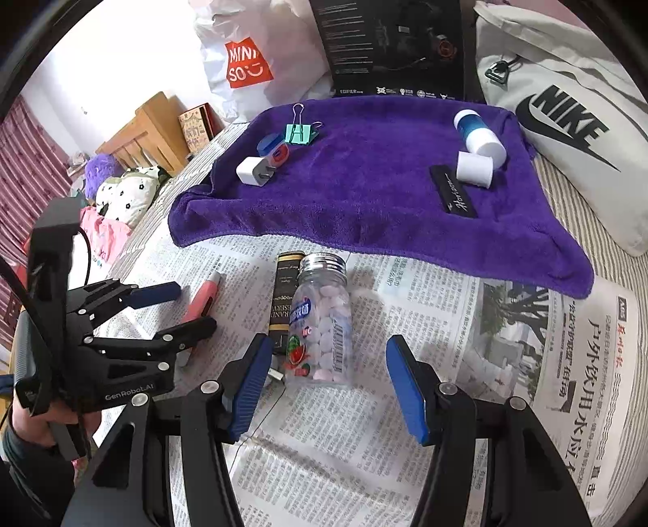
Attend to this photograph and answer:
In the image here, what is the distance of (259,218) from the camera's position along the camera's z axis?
200 mm

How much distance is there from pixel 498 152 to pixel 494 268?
0.120 m

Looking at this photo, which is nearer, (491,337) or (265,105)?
(491,337)

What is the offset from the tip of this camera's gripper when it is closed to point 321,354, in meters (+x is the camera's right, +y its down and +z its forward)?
(-0.005, 0.002, -0.010)

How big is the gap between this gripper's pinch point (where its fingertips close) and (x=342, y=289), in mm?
36

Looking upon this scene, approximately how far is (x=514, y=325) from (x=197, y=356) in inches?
9.18

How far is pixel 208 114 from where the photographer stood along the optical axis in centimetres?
59.5

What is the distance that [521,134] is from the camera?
0.178m

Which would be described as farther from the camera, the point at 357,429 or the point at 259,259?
the point at 259,259

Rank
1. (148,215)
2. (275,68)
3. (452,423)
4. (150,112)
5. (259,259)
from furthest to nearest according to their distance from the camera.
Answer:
(150,112) > (148,215) > (275,68) > (259,259) > (452,423)

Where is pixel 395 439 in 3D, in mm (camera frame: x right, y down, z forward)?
(38, 94, 118)

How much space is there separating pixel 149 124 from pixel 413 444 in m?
1.004

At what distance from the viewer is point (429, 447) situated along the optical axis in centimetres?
11.0

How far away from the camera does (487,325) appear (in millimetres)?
136

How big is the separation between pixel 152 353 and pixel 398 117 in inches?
13.56

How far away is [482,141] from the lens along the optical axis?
17.2 cm

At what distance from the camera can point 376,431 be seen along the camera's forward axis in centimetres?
12.3

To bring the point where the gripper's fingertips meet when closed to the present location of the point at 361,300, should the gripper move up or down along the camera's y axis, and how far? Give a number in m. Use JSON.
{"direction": "up", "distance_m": 0.020}

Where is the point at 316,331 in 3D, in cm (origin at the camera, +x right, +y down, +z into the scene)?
(-0.7, 2.9, 12.5)

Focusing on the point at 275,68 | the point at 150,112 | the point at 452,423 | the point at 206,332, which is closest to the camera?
the point at 452,423

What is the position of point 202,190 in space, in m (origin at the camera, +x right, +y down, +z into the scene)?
(-0.139, -0.093, 0.235)

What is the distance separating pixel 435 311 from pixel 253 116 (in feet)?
1.419

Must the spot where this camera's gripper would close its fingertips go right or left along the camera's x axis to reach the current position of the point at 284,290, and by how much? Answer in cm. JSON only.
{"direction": "left", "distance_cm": 3.3}

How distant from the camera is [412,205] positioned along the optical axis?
7.47 inches

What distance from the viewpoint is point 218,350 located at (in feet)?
0.564

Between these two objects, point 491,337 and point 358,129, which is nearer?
point 491,337

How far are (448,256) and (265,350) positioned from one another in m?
0.129
